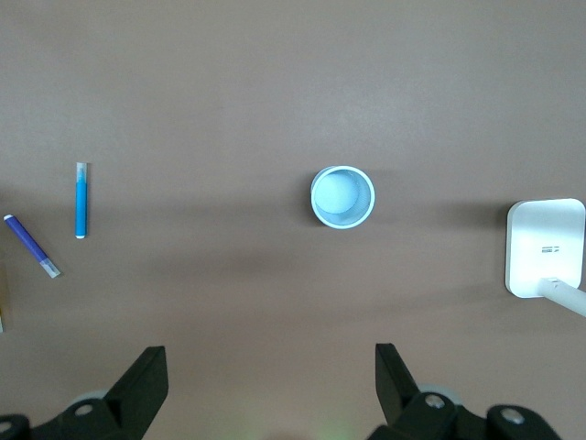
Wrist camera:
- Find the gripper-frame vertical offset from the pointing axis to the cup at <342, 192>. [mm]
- Up by 59 millimeters.
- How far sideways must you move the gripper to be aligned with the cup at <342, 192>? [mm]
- Right by 94 millimeters.
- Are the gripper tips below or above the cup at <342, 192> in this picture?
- Below.
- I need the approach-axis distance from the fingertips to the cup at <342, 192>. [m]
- Around 0.431 meters.
